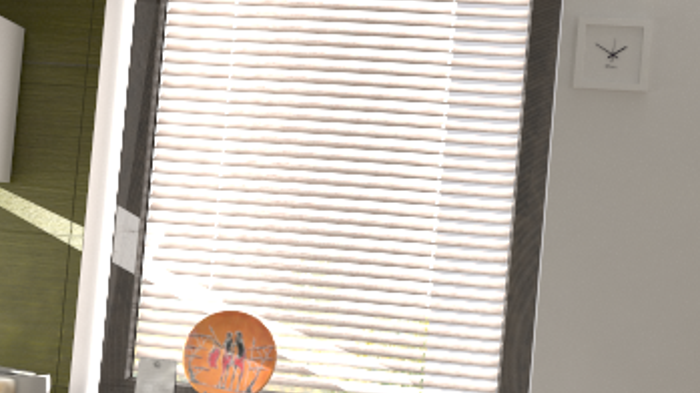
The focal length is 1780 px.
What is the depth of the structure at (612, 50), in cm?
444.6
